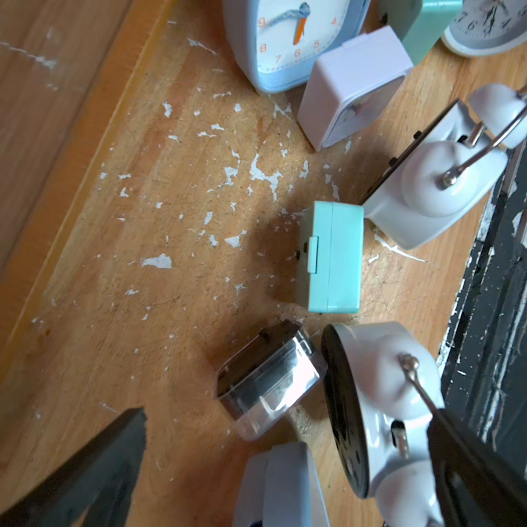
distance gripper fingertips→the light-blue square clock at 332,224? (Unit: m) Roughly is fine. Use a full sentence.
The gap from the gripper tips to the light-blue square clock at 332,224 is around 0.10m.
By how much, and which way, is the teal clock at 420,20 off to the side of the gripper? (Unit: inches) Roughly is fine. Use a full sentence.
The sideways correction needed to align the end effector with the teal clock at 420,20 is 4in right.
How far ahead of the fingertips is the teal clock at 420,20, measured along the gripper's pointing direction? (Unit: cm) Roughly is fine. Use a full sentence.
Only counting the approach direction, the teal clock at 420,20 is forward of the fingertip plane by 19cm.
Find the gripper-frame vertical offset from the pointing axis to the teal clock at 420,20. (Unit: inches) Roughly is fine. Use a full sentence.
The gripper's vertical error to the teal clock at 420,20, expressed in its own frame, is 5in up.
